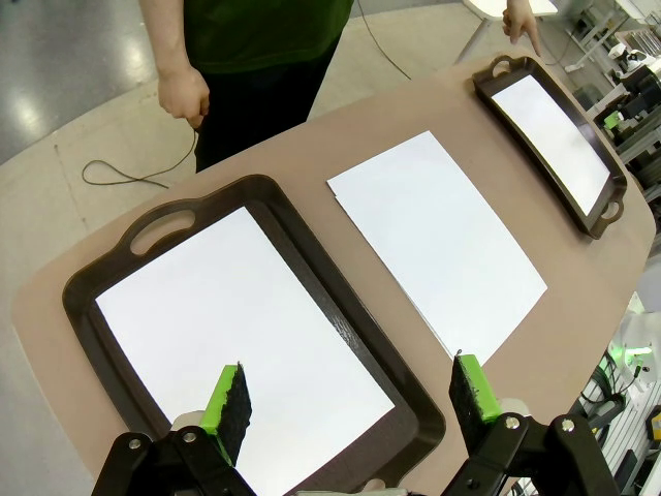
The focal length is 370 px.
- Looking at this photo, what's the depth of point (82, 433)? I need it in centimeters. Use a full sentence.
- The camera sees point (82, 433) at a depth of 31.7 centimeters.
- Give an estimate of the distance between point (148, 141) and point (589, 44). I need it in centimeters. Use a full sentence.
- The actual distance between point (148, 141) and point (589, 44) is close to 389.8 centimeters.
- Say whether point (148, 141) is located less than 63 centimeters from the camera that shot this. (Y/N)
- N
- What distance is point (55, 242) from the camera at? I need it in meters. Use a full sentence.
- From the viewpoint of this photo, point (55, 242) is 1.151 meters away.
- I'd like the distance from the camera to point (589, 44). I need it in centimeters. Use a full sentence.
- The estimated depth of point (589, 44) from the camera is 264.9 centimeters.
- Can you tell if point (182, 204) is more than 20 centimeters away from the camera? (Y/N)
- Y
